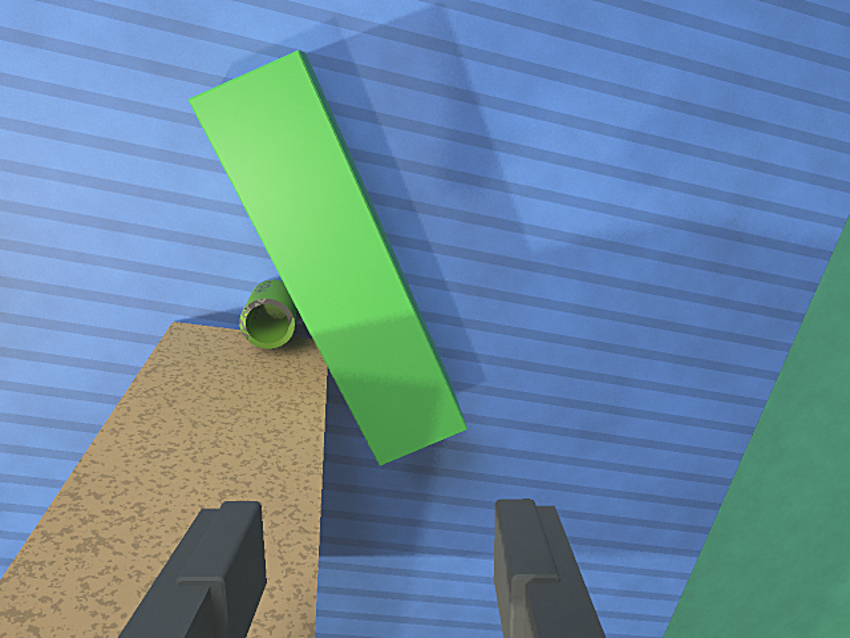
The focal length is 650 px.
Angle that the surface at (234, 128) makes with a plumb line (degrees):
90
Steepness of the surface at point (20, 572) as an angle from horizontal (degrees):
90
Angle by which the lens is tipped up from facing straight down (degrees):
22
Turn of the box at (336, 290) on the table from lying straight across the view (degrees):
68
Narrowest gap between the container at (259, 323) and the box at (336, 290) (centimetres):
1
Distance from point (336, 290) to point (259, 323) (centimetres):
8
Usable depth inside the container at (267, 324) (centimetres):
4
